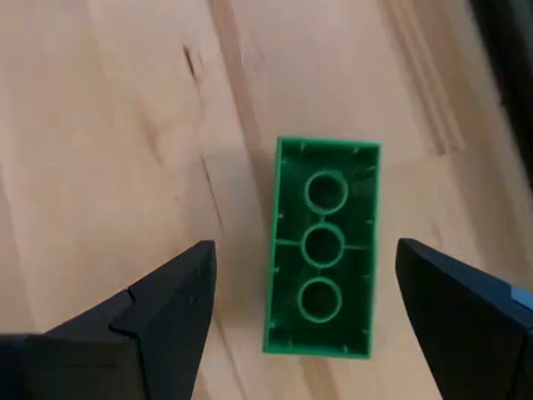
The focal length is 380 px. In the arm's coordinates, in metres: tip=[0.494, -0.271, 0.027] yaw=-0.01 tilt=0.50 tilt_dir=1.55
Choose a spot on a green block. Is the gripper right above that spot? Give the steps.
Green block: pixel (322, 260)
Where the gripper would land: (308, 253)
Error right in the image ≈ 0.004 m
Error up in the image ≈ -0.002 m
Image right, in the arm's axes = (cos(yaw), sin(yaw)) = (cos(-0.01), sin(-0.01)) = (1.000, -0.010)
Image up, in the arm's axes = (-sin(yaw), cos(yaw)) = (0.010, 1.000)
Move = error right * image right + error up * image up = 0.004 * (1.000, -0.010) + (-0.002) * (0.010, 1.000) = (0.004, -0.002) m
New position = tip + move = (0.494, -0.271) + (0.004, -0.002) = (0.498, -0.273) m
Length of the move = sqrt(0.004^2 + (-0.002)^2) = 0.004 m
Lined up (within 0.02 m)? 0.004 < 0.02, so yes
